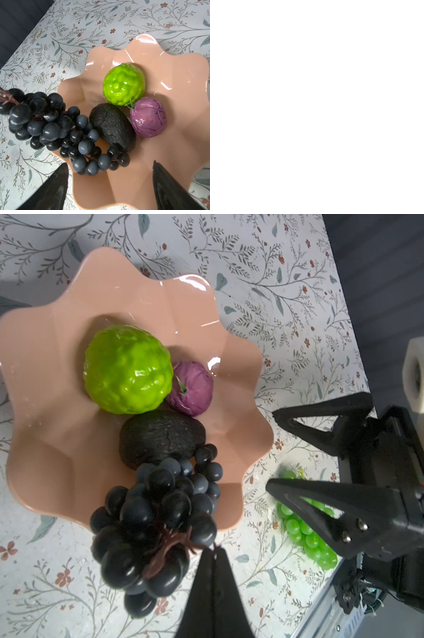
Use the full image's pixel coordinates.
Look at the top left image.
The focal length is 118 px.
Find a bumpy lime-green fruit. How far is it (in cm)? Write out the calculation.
Position in the image: (123, 84)
Edge pixels: (103, 82), (145, 86)
Span in pixels = sqrt((145 - 103)**2 + (86 - 82)**2) = 42 px
Physical span ~ 6.6 cm
Distance = focal length * physical span / span in pixels = 118 * 6.6 / 42 = 18.5 cm
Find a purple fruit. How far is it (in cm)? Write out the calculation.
Position in the image: (148, 117)
Edge pixels: (131, 123), (164, 111)
Span in pixels = sqrt((164 - 131)**2 + (123 - 111)**2) = 35 px
Physical span ~ 4.8 cm
Distance = focal length * physical span / span in pixels = 118 * 4.8 / 35 = 16.2 cm
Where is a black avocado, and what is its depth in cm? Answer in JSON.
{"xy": [113, 125], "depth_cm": 17.5}
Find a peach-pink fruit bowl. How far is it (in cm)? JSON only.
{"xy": [185, 109], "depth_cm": 17.2}
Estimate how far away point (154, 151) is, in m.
0.177
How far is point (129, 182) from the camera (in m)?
0.158
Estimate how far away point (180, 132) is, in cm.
16.9
